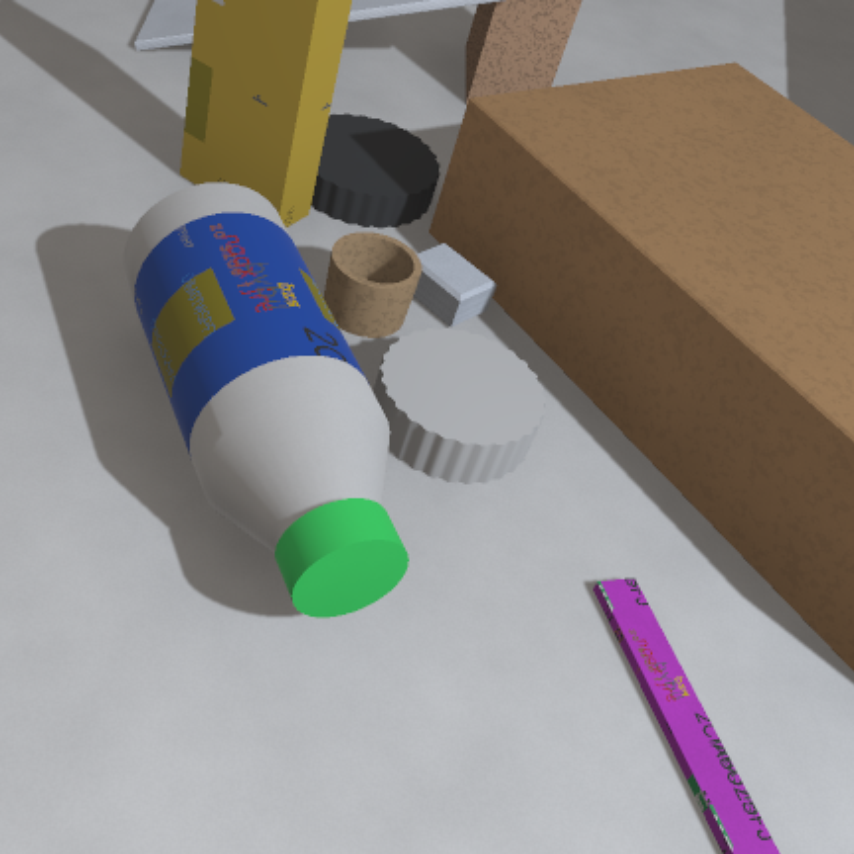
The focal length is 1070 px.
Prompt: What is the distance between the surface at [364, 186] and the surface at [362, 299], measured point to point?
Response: 7.0 centimetres.

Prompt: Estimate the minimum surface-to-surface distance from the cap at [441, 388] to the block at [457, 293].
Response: 2.1 centimetres.

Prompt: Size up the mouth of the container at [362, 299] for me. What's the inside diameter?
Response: 2.5 centimetres.

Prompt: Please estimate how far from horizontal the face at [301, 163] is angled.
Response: 90°.

